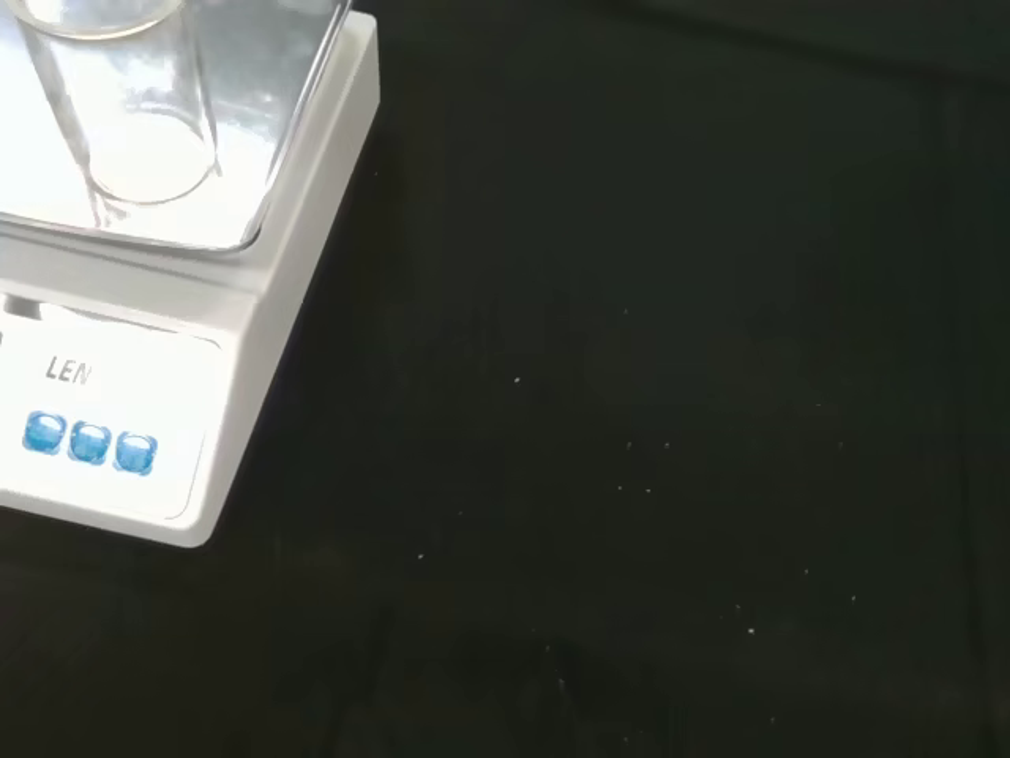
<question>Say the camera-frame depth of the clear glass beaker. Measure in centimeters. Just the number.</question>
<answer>31.1</answer>
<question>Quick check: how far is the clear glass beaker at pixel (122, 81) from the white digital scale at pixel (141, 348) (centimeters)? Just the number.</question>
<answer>9.0</answer>
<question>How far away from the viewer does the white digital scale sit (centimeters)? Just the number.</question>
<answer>34.2</answer>
